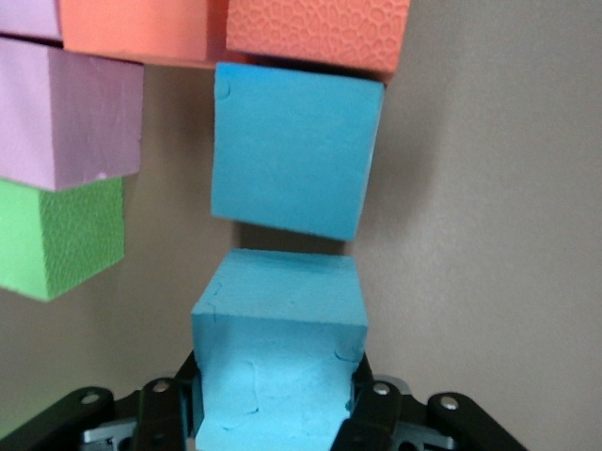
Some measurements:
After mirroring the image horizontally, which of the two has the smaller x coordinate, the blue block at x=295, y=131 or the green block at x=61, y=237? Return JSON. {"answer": "the blue block"}
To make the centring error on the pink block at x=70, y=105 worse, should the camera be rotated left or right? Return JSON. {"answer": "right"}
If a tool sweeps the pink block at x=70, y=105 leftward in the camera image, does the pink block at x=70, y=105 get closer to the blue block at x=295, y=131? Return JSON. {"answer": "no"}
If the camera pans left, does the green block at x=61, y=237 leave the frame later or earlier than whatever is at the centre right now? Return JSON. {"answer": "later"}
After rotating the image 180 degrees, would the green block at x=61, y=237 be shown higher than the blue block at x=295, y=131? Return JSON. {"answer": "yes"}
